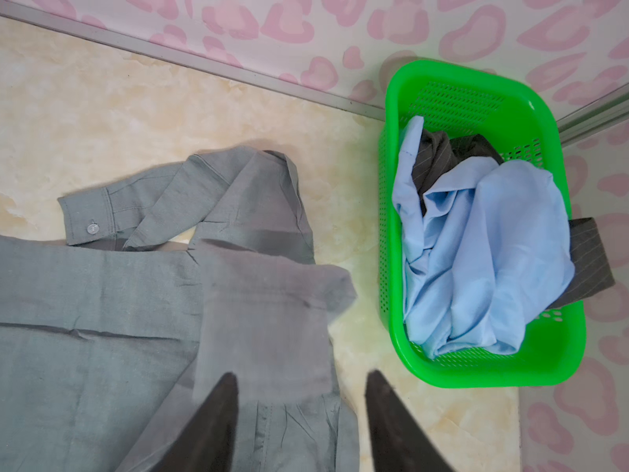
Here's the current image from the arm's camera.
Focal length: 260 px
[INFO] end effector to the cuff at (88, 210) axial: 241 millimeters
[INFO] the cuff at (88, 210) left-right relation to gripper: left
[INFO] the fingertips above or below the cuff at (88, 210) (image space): below
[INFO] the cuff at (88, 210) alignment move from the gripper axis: left 253 millimeters, then down 29 millimeters
